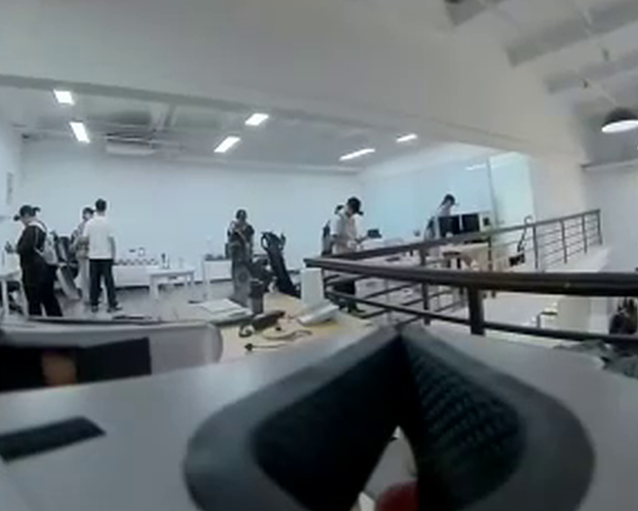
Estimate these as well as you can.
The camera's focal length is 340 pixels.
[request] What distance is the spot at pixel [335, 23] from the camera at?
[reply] 2.47 m.
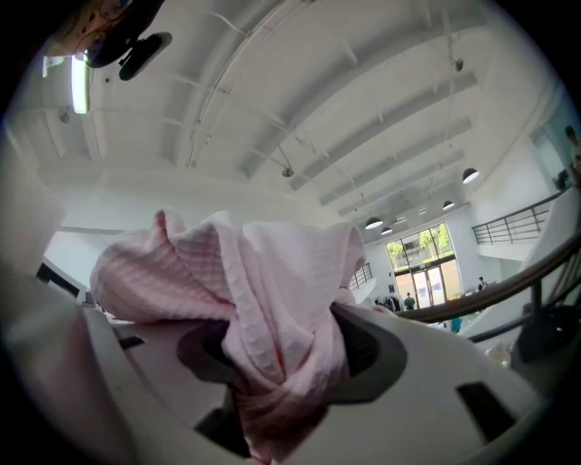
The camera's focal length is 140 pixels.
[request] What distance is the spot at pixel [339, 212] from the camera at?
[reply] 5.65 m.
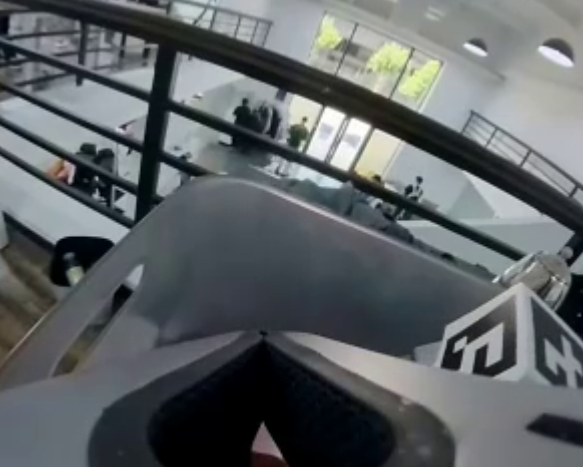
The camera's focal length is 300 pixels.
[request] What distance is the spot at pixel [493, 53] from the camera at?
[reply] 5.20 m.
